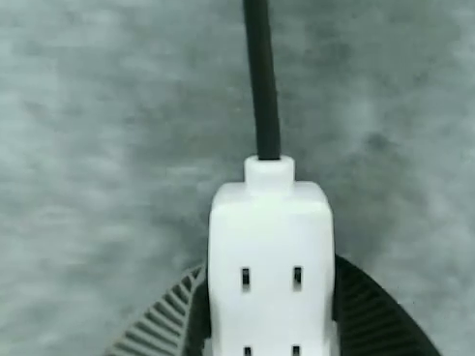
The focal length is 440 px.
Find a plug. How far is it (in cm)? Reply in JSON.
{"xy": [270, 260], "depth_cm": 9.6}
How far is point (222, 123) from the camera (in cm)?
10.8
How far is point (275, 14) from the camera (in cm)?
10.3
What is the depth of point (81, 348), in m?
0.12
